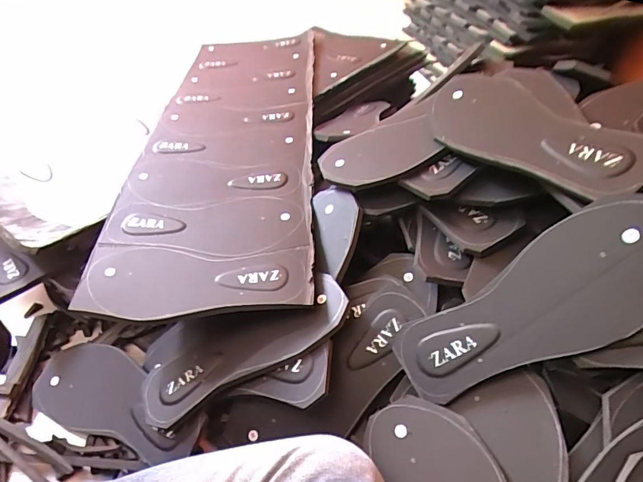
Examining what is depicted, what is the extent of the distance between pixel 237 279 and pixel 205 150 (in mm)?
267

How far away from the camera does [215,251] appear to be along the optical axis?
50.0 centimetres

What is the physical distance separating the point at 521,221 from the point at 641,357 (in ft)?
0.53

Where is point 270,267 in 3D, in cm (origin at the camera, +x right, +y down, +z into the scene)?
(-5.9, 2.9, 47.6)

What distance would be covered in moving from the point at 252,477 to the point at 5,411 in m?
0.37

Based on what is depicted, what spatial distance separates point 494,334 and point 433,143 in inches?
8.72

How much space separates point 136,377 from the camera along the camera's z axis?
1.644 ft

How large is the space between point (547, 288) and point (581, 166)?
120mm

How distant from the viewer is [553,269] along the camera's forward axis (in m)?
0.38

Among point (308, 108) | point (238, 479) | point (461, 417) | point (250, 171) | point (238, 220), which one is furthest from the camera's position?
point (308, 108)

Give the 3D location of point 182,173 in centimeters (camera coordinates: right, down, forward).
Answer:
(-20.3, -9.9, 60.7)

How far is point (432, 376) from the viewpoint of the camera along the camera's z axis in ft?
1.37

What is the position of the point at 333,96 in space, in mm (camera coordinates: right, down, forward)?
(20, -262, 770)

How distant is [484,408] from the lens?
0.40m

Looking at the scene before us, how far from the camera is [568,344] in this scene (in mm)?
362

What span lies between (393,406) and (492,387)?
0.305 ft

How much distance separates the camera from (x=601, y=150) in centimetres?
39.8

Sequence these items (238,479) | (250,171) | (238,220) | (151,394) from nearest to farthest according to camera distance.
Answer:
(238,479), (151,394), (238,220), (250,171)

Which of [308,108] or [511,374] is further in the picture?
[308,108]

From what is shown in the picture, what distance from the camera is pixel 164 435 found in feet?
1.47

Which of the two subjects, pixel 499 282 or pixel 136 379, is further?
pixel 136 379

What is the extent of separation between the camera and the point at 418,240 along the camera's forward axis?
0.49 m
